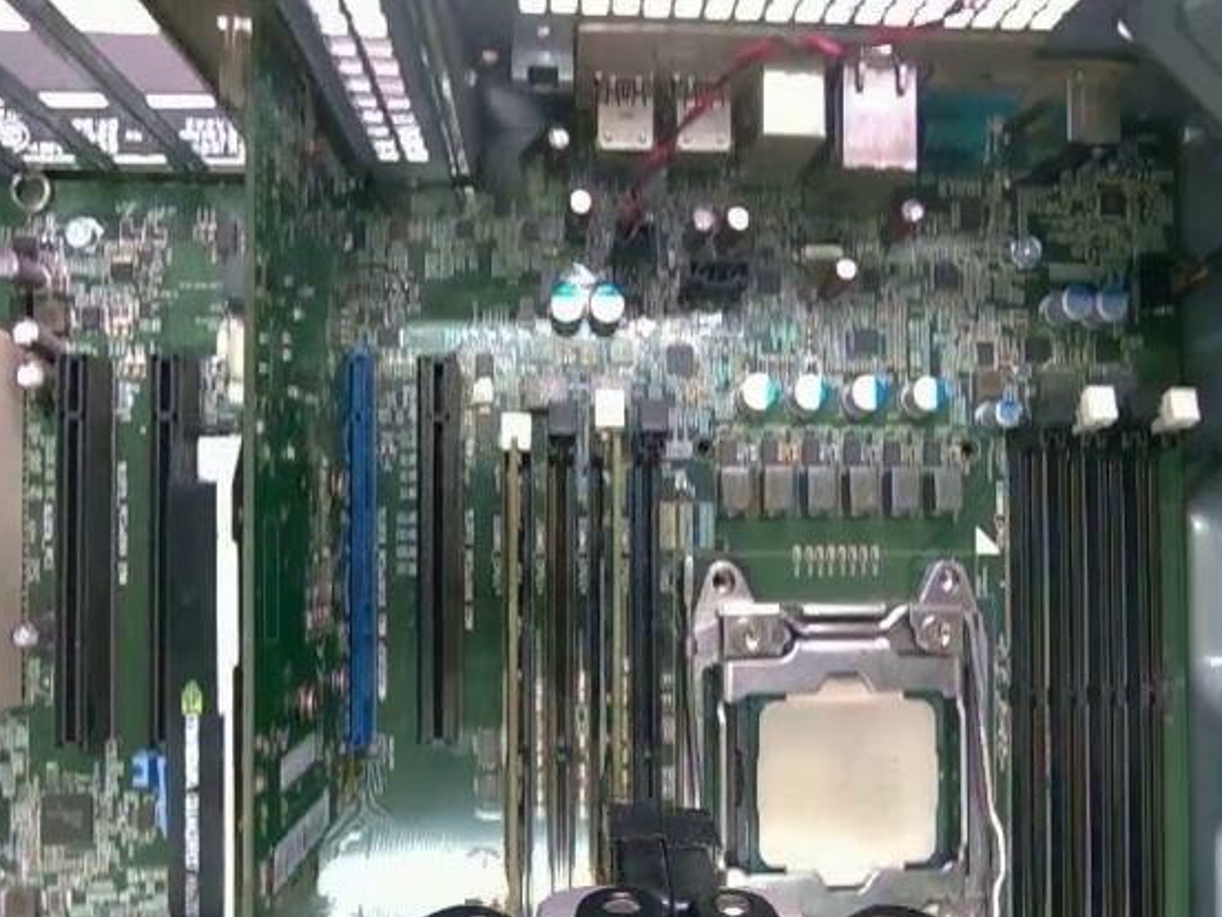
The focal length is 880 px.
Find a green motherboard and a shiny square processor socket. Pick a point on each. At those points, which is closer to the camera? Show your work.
Green motherboard: pixel (299, 632), depth ≈ 16.0 cm
Shiny square processor socket: pixel (848, 765), depth ≈ 20.6 cm
Compare the depths: 16.0 < 20.6
Closer to the camera: green motherboard
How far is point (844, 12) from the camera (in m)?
0.175
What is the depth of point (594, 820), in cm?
20.3
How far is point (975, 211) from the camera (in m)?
0.219
